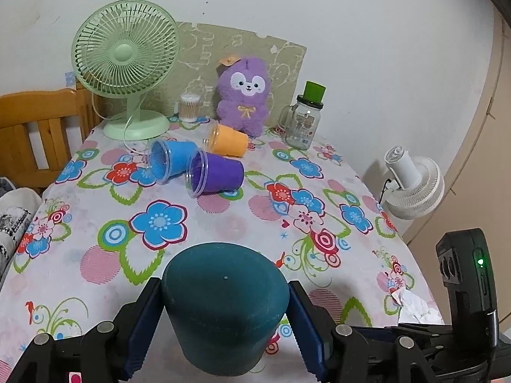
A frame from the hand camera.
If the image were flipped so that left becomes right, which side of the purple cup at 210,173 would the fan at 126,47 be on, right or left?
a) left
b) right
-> b
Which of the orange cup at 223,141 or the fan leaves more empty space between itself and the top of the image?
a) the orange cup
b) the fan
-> a
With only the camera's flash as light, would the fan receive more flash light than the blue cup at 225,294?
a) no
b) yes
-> a
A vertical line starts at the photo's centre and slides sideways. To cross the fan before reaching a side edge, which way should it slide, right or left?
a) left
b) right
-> a
